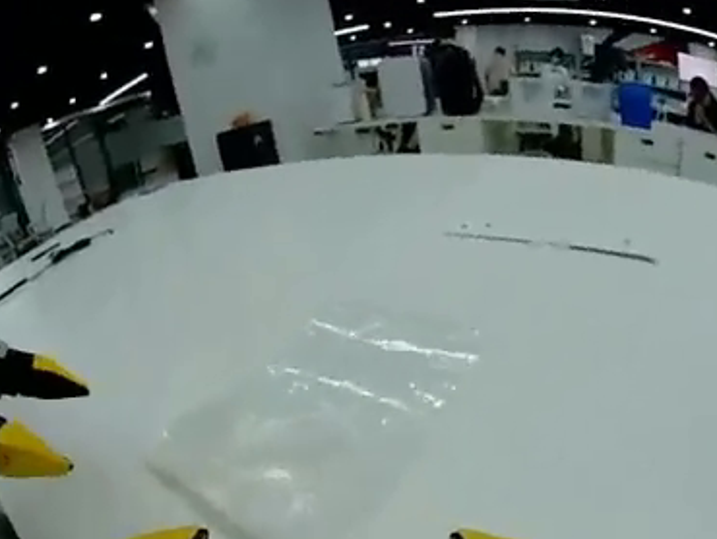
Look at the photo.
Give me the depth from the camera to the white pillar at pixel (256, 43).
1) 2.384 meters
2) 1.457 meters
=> 1)
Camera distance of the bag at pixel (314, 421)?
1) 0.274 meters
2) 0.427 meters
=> 1)
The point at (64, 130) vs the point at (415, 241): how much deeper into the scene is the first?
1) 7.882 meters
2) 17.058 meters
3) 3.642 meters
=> 3)
